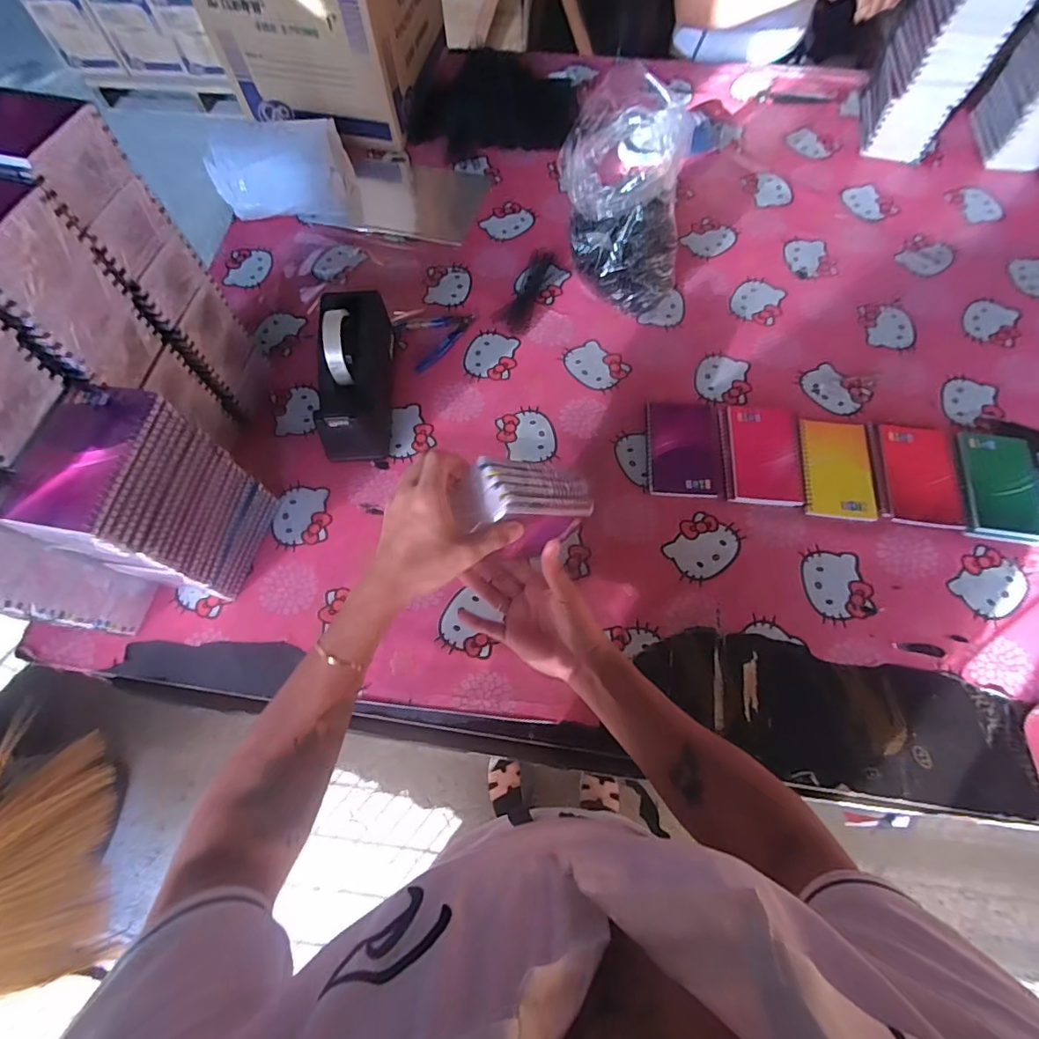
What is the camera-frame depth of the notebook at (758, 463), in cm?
64.2
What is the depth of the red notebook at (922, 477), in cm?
62.6
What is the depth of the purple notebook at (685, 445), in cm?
65.4
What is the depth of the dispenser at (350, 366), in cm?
64.9
